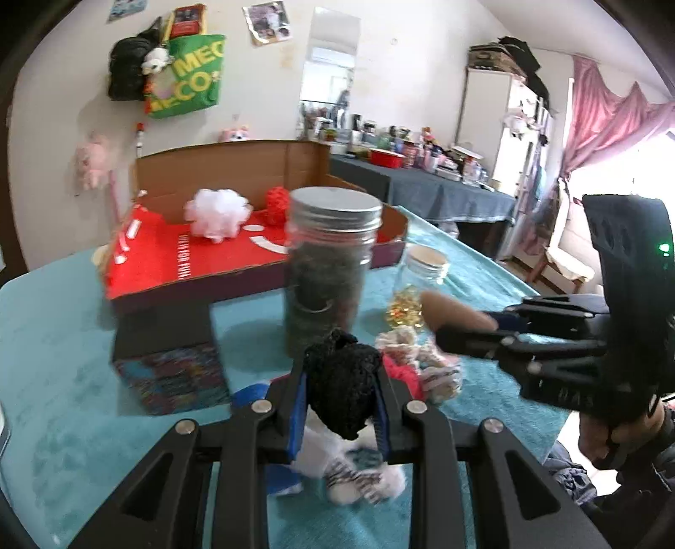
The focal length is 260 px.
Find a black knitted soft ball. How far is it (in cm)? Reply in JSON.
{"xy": [343, 387], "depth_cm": 9.4}
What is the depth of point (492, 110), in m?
1.298
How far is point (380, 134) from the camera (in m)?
1.398
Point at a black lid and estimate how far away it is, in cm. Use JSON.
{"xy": [169, 363], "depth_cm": 11.9}
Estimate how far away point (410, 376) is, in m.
0.169
